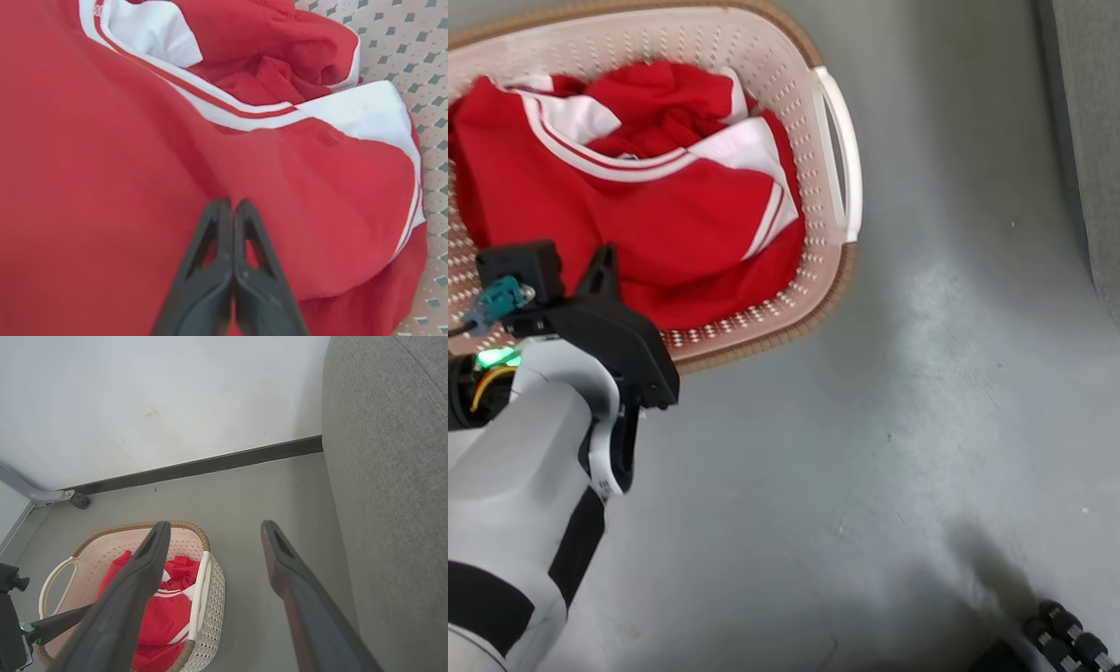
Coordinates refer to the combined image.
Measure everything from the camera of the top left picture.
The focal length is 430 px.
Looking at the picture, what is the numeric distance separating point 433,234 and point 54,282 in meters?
0.182

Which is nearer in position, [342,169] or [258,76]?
[342,169]

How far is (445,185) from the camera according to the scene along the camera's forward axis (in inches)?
8.42

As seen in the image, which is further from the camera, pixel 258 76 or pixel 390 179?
pixel 258 76

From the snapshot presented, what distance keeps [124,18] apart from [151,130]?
0.292ft

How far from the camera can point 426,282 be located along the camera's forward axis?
0.204 metres

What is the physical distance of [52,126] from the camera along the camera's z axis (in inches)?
5.90

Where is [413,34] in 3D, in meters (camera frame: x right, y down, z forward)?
(0.102, -0.072, 0.230)

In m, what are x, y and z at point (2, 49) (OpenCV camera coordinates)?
(-0.079, -0.042, 0.154)

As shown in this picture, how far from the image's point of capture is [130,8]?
217 millimetres

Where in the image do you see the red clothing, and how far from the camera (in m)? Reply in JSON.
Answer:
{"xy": [44, 172], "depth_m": 0.147}

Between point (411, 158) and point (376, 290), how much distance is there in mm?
69

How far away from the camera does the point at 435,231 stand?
0.704 feet

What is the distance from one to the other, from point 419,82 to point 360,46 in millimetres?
46

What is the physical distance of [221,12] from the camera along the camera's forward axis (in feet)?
0.735

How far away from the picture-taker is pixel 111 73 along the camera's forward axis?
0.162 m

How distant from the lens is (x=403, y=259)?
0.653 feet

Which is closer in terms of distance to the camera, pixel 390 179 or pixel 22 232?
pixel 22 232
